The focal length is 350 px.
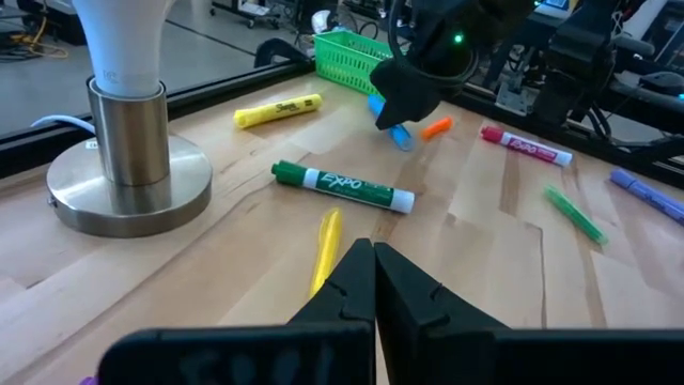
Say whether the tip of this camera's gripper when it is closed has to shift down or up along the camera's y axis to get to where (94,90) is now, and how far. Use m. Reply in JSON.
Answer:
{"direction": "up", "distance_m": 0.077}

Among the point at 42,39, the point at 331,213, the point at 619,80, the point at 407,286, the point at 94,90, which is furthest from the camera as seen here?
the point at 42,39

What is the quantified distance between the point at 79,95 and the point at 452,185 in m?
2.422

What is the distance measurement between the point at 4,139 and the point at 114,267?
0.136 metres

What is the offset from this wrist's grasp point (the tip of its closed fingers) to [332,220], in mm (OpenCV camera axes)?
(-19, -1, 143)

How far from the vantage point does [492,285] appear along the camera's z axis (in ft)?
0.812

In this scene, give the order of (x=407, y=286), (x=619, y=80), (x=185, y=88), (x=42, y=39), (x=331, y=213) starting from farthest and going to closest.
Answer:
(x=42, y=39)
(x=619, y=80)
(x=185, y=88)
(x=331, y=213)
(x=407, y=286)

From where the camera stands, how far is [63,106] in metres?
1.883

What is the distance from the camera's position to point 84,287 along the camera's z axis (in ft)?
0.585

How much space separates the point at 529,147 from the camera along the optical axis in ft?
1.511

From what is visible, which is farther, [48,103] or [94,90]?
[48,103]

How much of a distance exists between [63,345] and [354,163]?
255mm

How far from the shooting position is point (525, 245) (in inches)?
11.67

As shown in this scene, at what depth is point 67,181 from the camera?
0.696ft

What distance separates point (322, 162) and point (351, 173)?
3.1 centimetres

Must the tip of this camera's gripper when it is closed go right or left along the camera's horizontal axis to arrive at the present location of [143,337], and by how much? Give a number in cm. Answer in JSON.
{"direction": "left", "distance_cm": 3.1}

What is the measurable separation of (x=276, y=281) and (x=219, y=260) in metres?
0.038

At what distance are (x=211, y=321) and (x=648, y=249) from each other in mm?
403

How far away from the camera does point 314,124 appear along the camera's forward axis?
1.300 ft

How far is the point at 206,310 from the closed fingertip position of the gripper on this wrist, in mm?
120

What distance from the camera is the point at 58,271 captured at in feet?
0.597

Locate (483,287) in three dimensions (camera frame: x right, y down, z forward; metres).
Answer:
(0.098, 0.065, 0.245)

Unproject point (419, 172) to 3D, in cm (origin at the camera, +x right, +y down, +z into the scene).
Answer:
(7.7, -2.4, 35.9)

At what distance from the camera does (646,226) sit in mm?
378

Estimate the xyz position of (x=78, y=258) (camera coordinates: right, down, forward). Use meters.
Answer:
(-0.149, 0.035, 0.191)

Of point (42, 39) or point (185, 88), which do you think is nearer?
point (185, 88)

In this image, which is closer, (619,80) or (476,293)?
(476,293)
